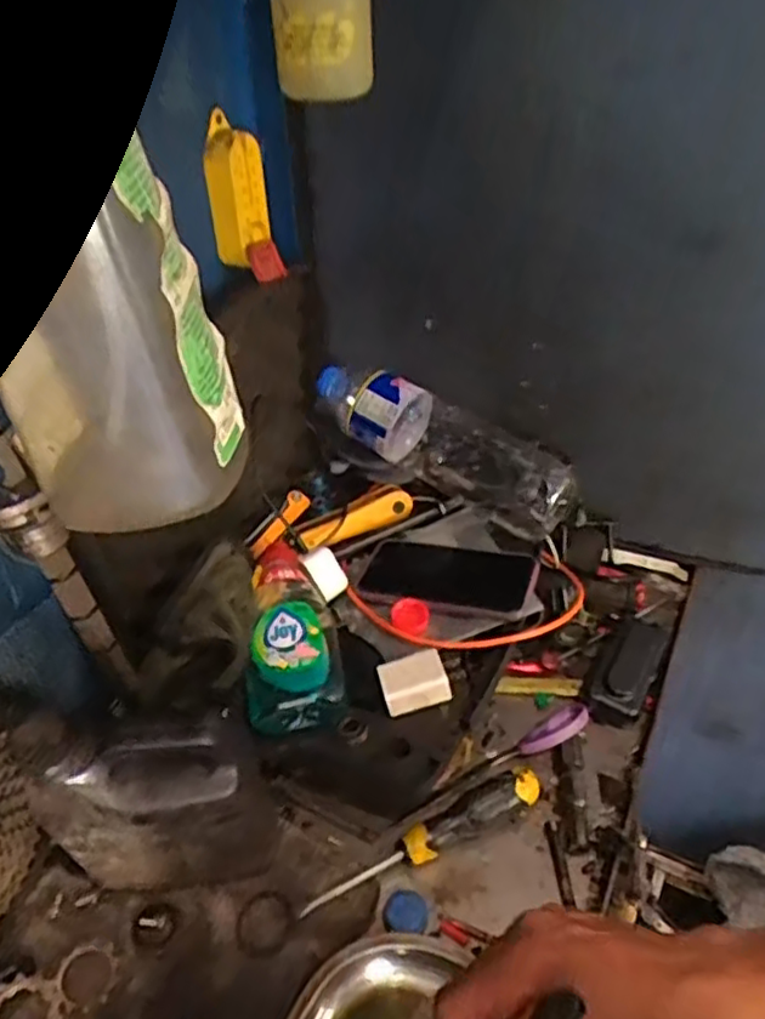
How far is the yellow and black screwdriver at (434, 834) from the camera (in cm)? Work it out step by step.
Edges: (299, 912), (541, 786)
Physical size across the view ≈ 20.1 cm
Size in the image = sqrt((541 - 299)^2 + (912 - 786)^2) = 273 px
Focal length ≈ 770 px
Depth = focal length * physical size / size in the image = 770 * 20.1 / 273 = 56.7 cm
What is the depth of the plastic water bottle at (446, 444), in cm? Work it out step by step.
Edges: (316, 382), (576, 509)
Physical size across the view ≈ 28.1 cm
Size in the image = sqrt((576 - 316)^2 + (509 - 382)^2) = 289 px
Depth = focal length * physical size / size in the image = 770 * 28.1 / 289 = 74.9 cm
